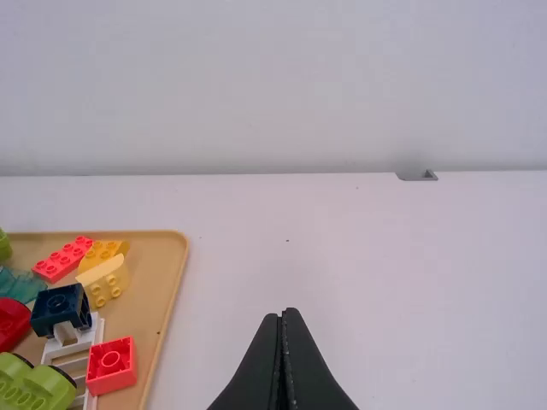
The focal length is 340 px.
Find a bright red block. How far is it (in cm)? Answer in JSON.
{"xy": [112, 366], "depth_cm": 25.0}
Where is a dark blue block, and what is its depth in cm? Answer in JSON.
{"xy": [62, 310], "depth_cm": 26.0}
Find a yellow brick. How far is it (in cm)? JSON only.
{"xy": [114, 249], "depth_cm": 36.8}
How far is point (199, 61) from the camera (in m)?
0.488
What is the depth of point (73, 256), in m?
0.365
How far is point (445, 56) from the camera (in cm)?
49.8
